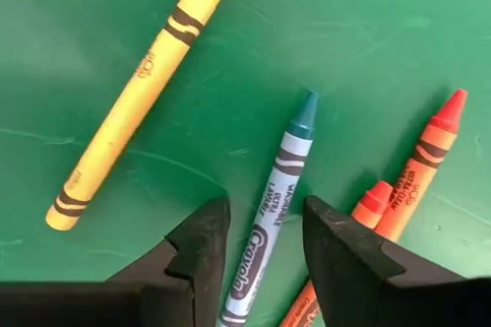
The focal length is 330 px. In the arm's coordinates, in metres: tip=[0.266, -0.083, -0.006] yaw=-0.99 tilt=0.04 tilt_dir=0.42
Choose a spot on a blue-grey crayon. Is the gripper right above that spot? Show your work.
Blue-grey crayon: at (279, 185)
Going straight down, the gripper lands at: (269, 214)
Offset right in the image ≈ 0.003 m
Offset up in the image ≈ 0.011 m
Image right, in the arm's axes = (cos(yaw), sin(yaw)) = (cos(-0.99), sin(-0.99)) = (0.549, -0.836)
Image up, in the arm's axes = (-sin(yaw), cos(yaw)) = (0.836, 0.549)
Move = offset right · image right + offset up · image up = 0.003 · (0.549, -0.836) + 0.011 · (0.836, 0.549) = (0.011, 0.004) m
New position = tip + move = (0.266, -0.083) + (0.011, 0.004) = (0.277, -0.079) m
Length of the move = √(0.011² + 0.004²) = 0.012 m
Lined up (within 0.02 m)? 0.012 < 0.02, so yes
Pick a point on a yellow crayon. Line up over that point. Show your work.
Yellow crayon: at (135, 99)
Going straight down, the gripper lands at: (269, 214)
Offset right in the image ≈ -0.038 m
Offset up in the image ≈ 0.039 m
Image right, in the arm's axes = (cos(yaw), sin(yaw)) = (cos(-0.99), sin(-0.99)) = (0.549, -0.836)
Image up, in the arm's axes = (-sin(yaw), cos(yaw)) = (0.836, 0.549)
Move = offset right · image right + offset up · image up = -0.038 · (0.549, -0.836) + 0.039 · (0.836, 0.549) = (0.012, 0.053) m
New position = tip + move = (0.266, -0.083) + (0.012, 0.053) = (0.278, -0.030) m
Length of the move = √(0.012² + 0.053²) = 0.054 m
Lined up to begin with (within 0.02 m)? 0.054 ≥ 0.02, so no
